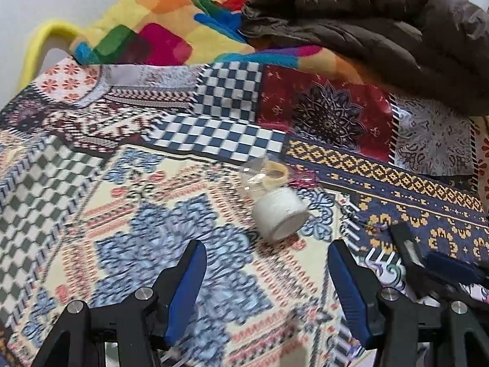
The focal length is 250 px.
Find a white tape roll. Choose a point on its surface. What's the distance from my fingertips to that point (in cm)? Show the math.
Where the fingertips would meet: at (267, 246), depth ≈ 13.1 cm
White tape roll: at (279, 212), depth ≈ 16.1 cm
Forward = object depth − fingertip depth = 16.1 − 13.1 = 3.0 cm
Right of the fingertips ≈ 0.8 cm
Down from the fingertips ≈ -1.5 cm
Total distance = √(forward² + right² + down²) = √(3.0² + 0.8² + (-1.5)²) = 3.4 cm
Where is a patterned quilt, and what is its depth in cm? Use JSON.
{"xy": [85, 188], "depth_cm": 19.2}
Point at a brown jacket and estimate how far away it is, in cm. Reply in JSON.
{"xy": [430, 43], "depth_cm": 24.4}
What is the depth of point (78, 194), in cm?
18.7
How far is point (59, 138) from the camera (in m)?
0.217
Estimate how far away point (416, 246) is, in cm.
18.6
